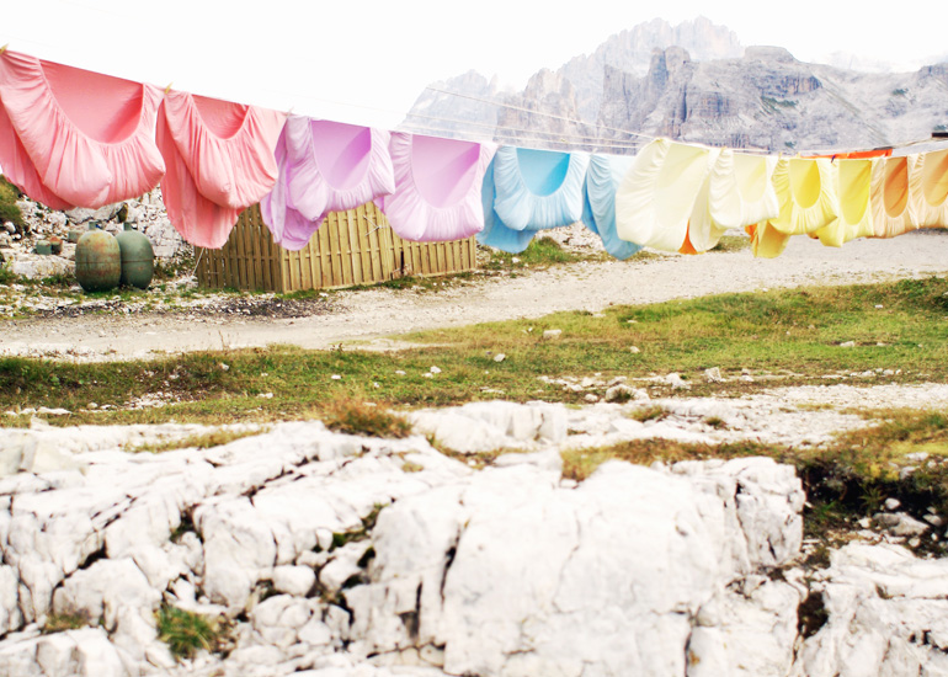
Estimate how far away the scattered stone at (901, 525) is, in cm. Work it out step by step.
Opposite edges: (878, 523), (928, 525)
True size ≈ 36.1 cm
Size in the image = √((928 − 878)² + (525 − 523)²) = 50 px
Focal length ≈ 760 px
Depth = focal length × true size / size in the image = 760 × 36.1 / 50 = 548.7 cm
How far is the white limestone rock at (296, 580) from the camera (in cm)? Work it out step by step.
Opposite edges: (271, 580), (315, 580)
True size ≈ 25.8 cm
Size in the image = 315 − 271 = 44 px
Depth = focal length × true size / size in the image = 760 × 25.8 / 44 = 445.6 cm
